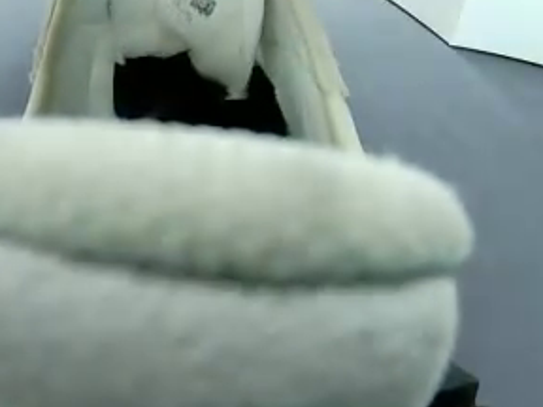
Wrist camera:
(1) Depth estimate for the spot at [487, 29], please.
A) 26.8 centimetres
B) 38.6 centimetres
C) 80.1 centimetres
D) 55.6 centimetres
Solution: B) 38.6 centimetres
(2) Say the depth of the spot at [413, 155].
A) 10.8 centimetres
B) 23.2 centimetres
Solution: B) 23.2 centimetres
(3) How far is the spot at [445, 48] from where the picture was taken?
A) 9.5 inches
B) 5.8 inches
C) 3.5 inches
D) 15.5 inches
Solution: D) 15.5 inches
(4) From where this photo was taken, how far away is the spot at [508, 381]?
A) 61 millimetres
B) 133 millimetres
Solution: B) 133 millimetres
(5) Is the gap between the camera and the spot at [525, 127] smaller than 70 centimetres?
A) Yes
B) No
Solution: A) Yes
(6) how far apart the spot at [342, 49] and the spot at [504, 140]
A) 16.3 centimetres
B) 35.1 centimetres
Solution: A) 16.3 centimetres
